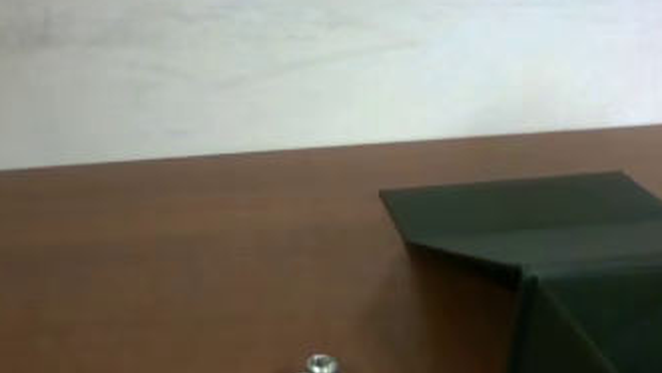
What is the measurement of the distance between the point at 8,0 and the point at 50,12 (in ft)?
0.119

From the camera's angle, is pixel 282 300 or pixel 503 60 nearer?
pixel 282 300

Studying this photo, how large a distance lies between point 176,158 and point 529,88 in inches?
13.28

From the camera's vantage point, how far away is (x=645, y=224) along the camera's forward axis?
1.572 feet

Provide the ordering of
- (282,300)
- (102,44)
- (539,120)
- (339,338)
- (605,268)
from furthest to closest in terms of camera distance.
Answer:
(539,120) → (102,44) → (282,300) → (339,338) → (605,268)

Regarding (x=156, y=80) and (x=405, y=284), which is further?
(x=156, y=80)

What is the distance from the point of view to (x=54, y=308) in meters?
0.402

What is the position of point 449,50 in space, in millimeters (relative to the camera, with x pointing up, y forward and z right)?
(121, 620, 102)

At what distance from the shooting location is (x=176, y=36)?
572 mm

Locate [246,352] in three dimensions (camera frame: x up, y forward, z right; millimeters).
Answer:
(-97, 370, -50)

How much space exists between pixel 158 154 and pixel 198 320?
263 millimetres

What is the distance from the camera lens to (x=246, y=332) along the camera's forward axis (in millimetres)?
387

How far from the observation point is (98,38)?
56.0cm

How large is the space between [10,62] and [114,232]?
19.9 cm

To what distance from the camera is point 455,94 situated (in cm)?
64.0

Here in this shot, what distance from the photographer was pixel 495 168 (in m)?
0.597

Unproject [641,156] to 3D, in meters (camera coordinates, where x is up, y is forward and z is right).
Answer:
(0.024, 0.617, 0.264)

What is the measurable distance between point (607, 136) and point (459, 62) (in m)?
0.158

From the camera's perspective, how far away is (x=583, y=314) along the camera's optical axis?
313 mm

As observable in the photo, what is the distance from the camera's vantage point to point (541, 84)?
0.650 meters

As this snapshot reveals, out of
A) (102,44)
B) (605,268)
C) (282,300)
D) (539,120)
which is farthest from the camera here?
(539,120)

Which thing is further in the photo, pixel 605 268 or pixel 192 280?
pixel 192 280

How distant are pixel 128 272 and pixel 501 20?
1.295 feet
